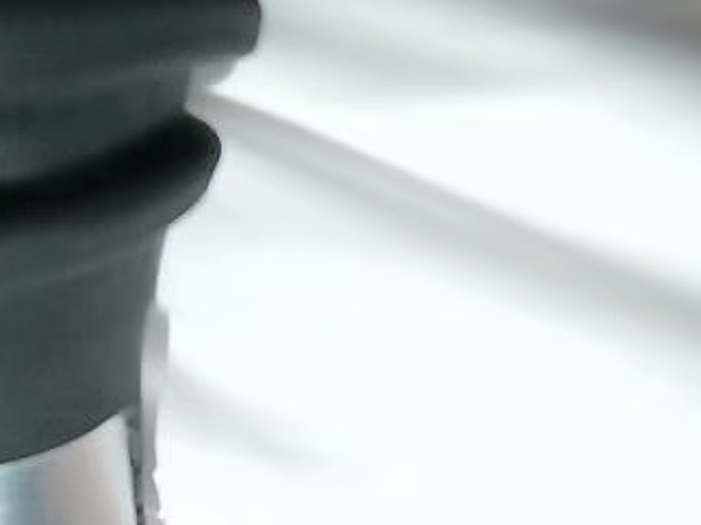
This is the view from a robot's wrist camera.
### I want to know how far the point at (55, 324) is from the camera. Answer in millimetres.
Looks like 146 millimetres.

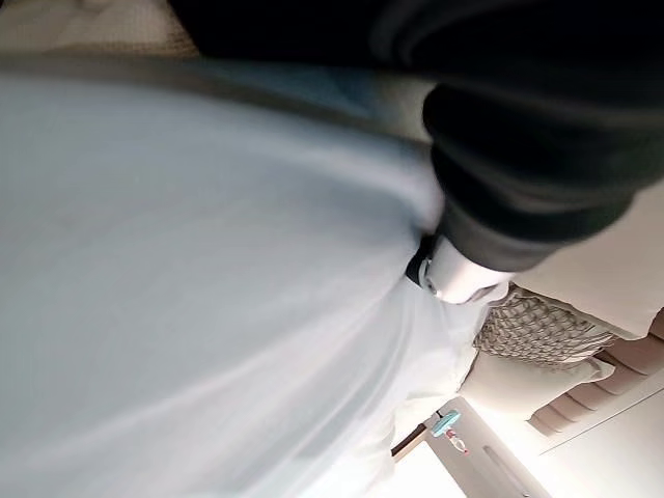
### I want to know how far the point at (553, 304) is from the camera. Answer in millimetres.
Looks like 692 millimetres.

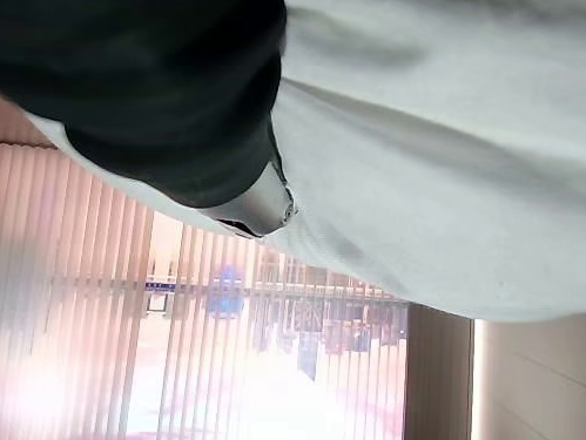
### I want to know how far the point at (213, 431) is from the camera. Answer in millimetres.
Looks like 1946 millimetres.

